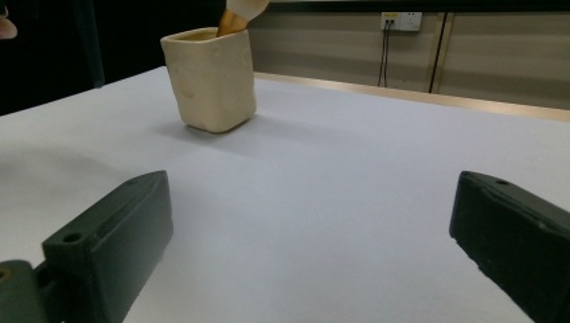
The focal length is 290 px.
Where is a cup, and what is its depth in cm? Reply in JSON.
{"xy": [209, 61], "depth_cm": 30.3}
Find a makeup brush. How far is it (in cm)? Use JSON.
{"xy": [238, 19], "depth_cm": 32.2}
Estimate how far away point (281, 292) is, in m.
0.172
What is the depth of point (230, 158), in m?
0.306
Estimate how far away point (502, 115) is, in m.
0.352
